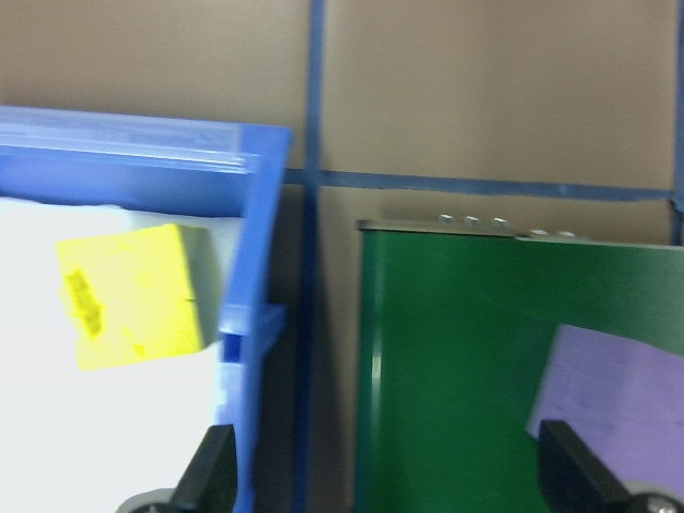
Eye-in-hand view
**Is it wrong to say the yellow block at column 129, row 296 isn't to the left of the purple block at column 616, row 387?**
Yes.

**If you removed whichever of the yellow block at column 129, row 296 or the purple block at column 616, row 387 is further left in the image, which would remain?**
The purple block.

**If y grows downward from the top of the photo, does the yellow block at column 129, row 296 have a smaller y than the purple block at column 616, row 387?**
Yes.

